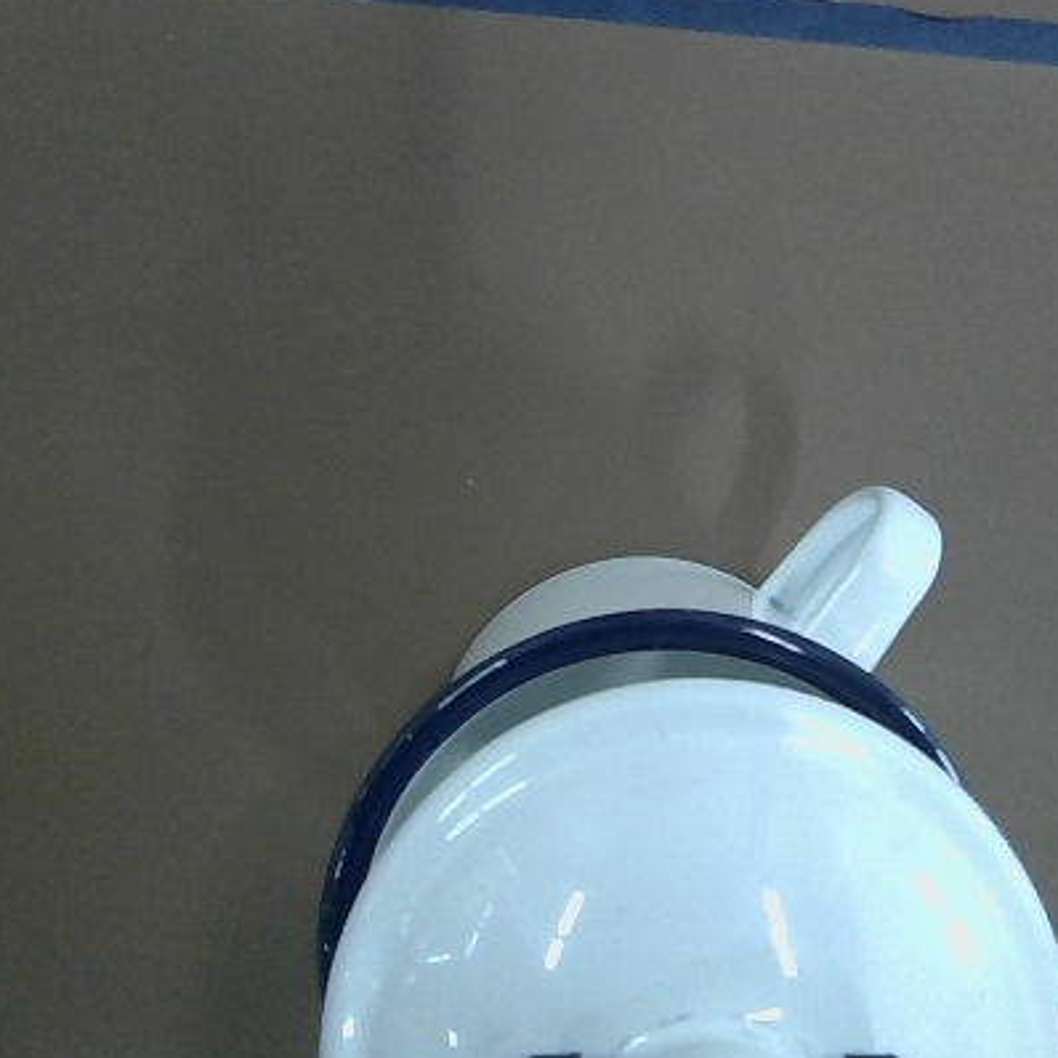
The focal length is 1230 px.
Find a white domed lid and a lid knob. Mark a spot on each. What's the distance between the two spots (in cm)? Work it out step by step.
White domed lid: pixel (708, 907), depth: about 16.2 cm
Lid knob: pixel (695, 1056), depth: about 15.2 cm
Difference across the image: about 1.5 cm
Depth difference = 16.2 - 15.2 = 1.0 cm
Distance = sqrt(difference across the image^2 + depth difference^2) = sqrt(1.5^2 + 1.0^2) = 1.8 cm
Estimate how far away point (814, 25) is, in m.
0.284
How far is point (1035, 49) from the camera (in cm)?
28.5
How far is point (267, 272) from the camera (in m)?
0.287
